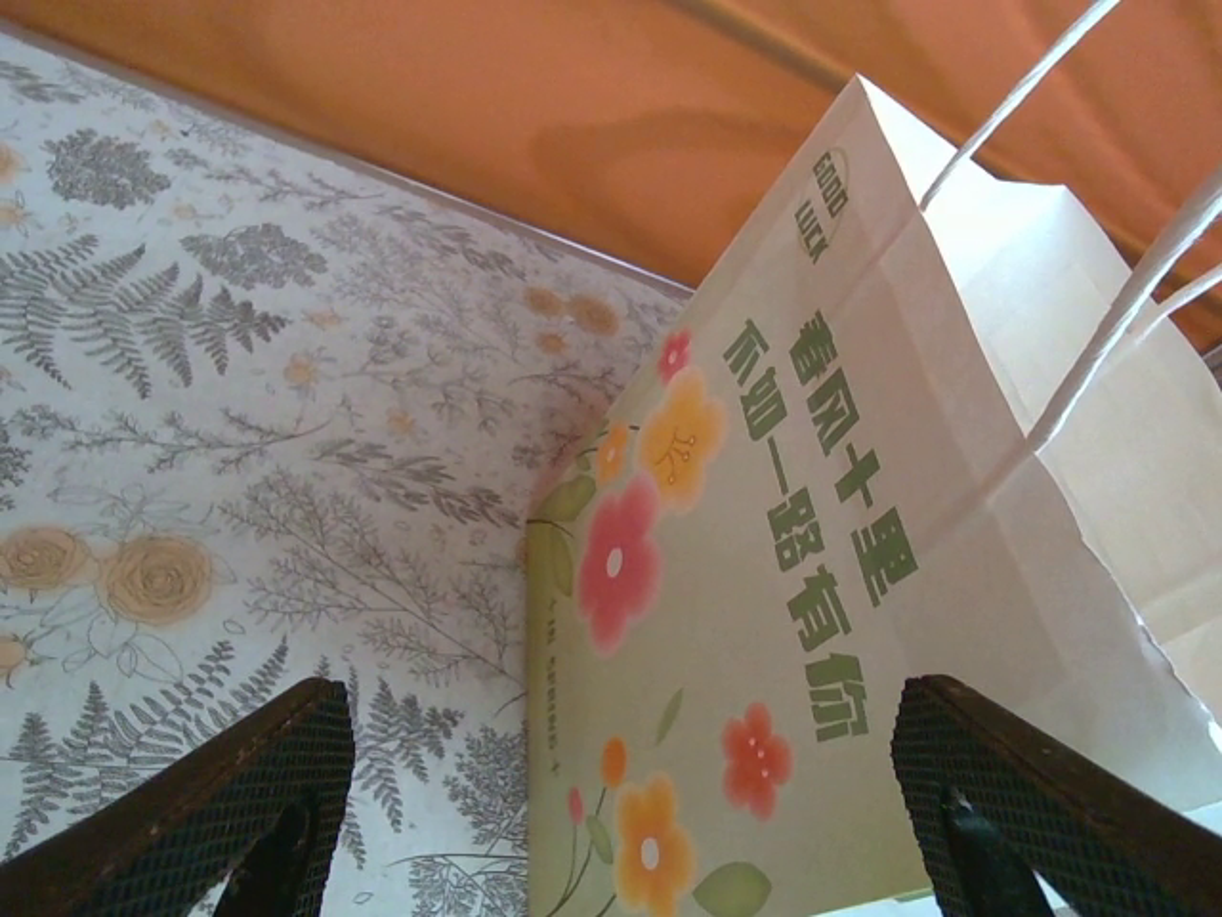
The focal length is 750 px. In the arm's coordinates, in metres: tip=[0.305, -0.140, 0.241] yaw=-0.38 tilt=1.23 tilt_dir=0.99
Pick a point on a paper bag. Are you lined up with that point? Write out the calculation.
Paper bag: pixel (808, 516)
Where the gripper would land if lowered straight down: below the image
Error right in the image ≈ 0.075 m
Error up in the image ≈ 0.081 m
Image right, in the arm's axes = (cos(yaw), sin(yaw)) = (cos(-0.38), sin(-0.38)) = (0.929, -0.371)
Image up, in the arm's axes = (-sin(yaw), cos(yaw)) = (0.371, 0.929)
Move = error right * image right + error up * image up = 0.075 * (0.929, -0.371) + 0.081 * (0.371, 0.929) = (0.100, 0.047) m
Target = tip + move = (0.305, -0.140) + (0.100, 0.047) = (0.405, -0.093) m
Distance to move = sqrt(0.100^2 + 0.047^2) = 0.110 m
Lined up (within 0.02 m)? 0.110 >= 0.02, so no
